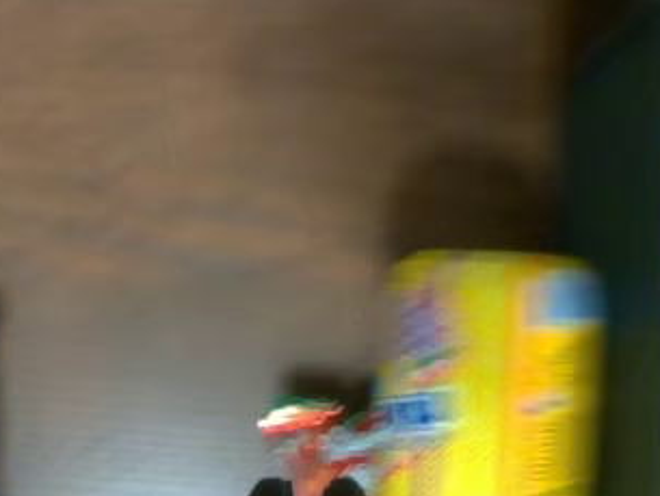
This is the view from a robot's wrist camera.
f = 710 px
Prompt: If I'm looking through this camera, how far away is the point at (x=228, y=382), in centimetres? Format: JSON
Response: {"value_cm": 23.4}

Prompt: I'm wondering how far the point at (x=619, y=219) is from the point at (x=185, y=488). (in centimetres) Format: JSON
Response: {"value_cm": 16.0}

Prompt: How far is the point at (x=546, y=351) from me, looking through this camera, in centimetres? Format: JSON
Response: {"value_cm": 18.1}

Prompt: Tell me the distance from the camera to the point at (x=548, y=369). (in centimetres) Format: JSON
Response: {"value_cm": 18.1}

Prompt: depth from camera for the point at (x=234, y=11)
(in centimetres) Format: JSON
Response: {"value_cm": 24.2}

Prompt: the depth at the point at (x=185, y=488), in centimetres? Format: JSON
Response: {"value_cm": 23.2}

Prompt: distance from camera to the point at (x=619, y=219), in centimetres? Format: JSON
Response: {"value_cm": 19.3}

